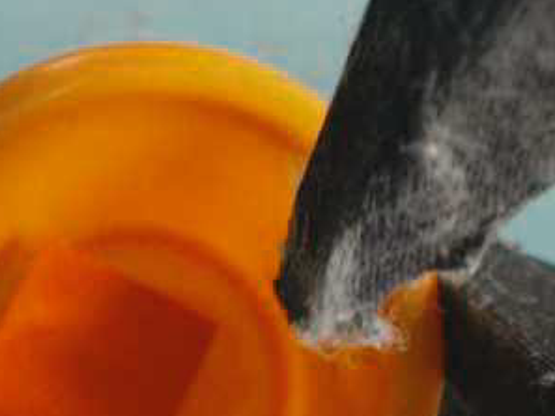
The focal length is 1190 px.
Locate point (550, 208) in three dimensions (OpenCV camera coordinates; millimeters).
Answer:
(52, 0, 233)

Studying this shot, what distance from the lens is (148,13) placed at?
231mm

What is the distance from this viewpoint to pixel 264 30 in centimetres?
23.3

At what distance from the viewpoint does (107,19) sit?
9.00 inches

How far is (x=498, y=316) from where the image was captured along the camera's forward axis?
0.100 meters

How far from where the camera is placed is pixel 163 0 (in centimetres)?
23.2

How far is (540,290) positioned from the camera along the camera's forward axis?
0.344 ft

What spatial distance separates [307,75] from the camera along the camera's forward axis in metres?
0.232

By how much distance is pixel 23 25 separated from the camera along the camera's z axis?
0.225 meters

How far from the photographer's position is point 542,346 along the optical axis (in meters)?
0.095
